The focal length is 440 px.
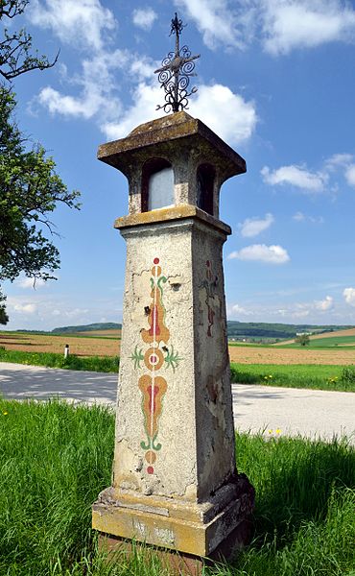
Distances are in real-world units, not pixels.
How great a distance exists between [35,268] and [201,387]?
12868 millimetres

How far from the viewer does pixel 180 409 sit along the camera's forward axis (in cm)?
253

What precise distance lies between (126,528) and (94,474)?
842 mm

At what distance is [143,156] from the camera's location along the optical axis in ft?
9.32

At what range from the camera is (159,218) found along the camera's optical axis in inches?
105

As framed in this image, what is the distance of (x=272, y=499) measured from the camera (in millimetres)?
3281

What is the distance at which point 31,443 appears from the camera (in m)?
4.18

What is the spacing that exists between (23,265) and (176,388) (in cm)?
1295

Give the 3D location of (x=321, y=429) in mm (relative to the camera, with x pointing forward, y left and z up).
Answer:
(6875, -2250, -2206)

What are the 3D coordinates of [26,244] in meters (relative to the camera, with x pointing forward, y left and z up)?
(13.84, 4.74, 1.37)

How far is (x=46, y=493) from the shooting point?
3010 mm

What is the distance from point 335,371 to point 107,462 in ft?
55.4

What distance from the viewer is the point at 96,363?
15.9 metres

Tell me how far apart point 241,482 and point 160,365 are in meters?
1.04

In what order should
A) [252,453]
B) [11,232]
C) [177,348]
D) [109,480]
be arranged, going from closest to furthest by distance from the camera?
[177,348]
[109,480]
[252,453]
[11,232]

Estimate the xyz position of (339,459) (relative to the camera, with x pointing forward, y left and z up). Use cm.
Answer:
(389, -143, -151)

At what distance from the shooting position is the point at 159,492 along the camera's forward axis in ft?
8.42

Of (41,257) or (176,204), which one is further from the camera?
(41,257)

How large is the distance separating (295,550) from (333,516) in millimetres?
474

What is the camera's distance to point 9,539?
8.32ft

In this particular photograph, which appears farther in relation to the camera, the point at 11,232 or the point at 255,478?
the point at 11,232

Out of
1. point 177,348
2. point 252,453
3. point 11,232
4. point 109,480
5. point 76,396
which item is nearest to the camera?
point 177,348

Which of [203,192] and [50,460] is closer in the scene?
[203,192]
